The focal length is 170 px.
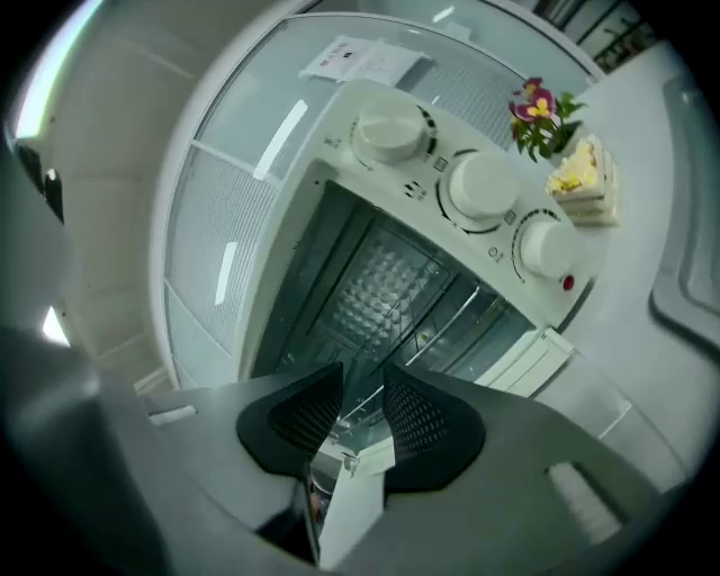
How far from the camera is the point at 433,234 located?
0.10 metres

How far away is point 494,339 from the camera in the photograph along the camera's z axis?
0.15 meters

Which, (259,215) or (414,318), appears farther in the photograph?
(259,215)

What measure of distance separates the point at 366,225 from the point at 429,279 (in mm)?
174

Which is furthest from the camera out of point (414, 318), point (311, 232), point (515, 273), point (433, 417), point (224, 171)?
point (224, 171)

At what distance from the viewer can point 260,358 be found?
7.62 inches

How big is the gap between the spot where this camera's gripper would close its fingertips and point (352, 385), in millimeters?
282

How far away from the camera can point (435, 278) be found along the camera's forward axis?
338 mm

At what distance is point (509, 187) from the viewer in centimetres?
6.7

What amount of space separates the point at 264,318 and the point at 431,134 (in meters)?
0.20

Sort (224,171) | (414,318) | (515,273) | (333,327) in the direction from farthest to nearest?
(224,171)
(333,327)
(414,318)
(515,273)

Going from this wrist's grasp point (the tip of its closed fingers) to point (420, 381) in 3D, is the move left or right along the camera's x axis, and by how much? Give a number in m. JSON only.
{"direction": "right", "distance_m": 0.034}

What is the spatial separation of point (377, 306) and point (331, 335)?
5.81 inches

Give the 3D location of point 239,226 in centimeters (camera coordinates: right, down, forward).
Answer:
(-58.8, -27.1, 68.8)

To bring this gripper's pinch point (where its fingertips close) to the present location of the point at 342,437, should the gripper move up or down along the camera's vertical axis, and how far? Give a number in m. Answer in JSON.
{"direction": "down", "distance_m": 0.204}

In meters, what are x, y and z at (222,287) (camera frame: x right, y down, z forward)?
(-0.787, 0.024, 0.799)

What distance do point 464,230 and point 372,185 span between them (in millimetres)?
62

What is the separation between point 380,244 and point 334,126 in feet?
0.87

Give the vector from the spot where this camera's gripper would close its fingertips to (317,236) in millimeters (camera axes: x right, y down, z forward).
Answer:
(-33, -95, 42)

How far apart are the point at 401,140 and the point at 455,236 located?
6.3 centimetres

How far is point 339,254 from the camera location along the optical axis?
313 mm

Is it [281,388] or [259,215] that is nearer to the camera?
[281,388]

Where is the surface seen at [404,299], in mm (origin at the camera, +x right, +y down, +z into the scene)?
(94, 37, 368)

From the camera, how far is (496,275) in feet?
0.31

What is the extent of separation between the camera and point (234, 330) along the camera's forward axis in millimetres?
855

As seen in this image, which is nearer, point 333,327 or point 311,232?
point 311,232

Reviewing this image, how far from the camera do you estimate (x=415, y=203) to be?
0.09 meters
